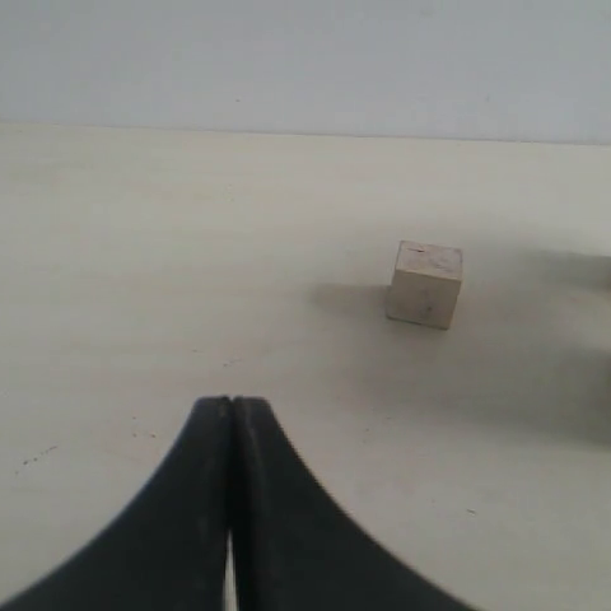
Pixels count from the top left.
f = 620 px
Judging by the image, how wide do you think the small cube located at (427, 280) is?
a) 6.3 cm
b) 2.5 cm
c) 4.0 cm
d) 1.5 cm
c
